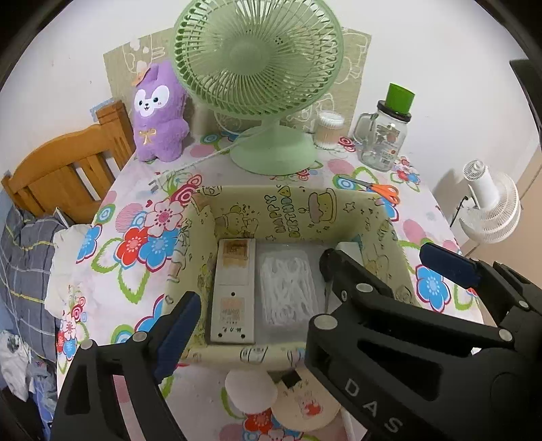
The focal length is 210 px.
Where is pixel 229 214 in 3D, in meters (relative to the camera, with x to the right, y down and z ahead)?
(-0.047, -0.025, 0.220)

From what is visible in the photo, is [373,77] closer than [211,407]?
No

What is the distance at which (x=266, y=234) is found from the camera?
24.4cm

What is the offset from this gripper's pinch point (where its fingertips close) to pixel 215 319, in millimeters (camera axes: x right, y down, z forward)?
(-58, 47, 62)

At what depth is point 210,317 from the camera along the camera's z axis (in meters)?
0.198

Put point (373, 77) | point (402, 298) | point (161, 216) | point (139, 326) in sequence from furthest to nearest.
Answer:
point (373, 77) > point (161, 216) > point (139, 326) > point (402, 298)

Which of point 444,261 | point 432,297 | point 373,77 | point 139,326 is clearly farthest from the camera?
point 373,77

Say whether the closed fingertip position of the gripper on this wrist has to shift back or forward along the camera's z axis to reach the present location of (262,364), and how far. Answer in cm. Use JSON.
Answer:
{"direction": "back", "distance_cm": 2.0}

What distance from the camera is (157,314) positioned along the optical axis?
0.213 meters

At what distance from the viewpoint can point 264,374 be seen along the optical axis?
0.170 m

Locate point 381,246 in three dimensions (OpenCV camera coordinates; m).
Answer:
(0.107, 0.009, 0.187)

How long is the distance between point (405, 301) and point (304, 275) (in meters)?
0.114

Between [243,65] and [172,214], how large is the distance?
0.238m

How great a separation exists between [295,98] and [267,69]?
0.209ft

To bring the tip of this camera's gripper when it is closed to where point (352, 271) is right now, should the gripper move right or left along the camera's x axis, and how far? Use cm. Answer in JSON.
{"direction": "right", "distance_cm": 3.9}

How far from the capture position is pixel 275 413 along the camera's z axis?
154 millimetres

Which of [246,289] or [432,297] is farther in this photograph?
[432,297]

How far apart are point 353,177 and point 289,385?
0.359 m

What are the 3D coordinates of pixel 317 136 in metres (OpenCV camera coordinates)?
(0.096, -0.220, 0.413)

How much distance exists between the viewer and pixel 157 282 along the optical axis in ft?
0.778

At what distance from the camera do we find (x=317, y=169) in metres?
0.374

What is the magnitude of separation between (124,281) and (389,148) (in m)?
0.507

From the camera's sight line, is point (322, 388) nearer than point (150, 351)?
No

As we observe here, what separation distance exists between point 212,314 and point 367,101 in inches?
21.03

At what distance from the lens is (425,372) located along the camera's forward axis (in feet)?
0.120

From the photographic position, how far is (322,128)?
15.20 inches

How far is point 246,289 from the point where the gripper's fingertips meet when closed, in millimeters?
88
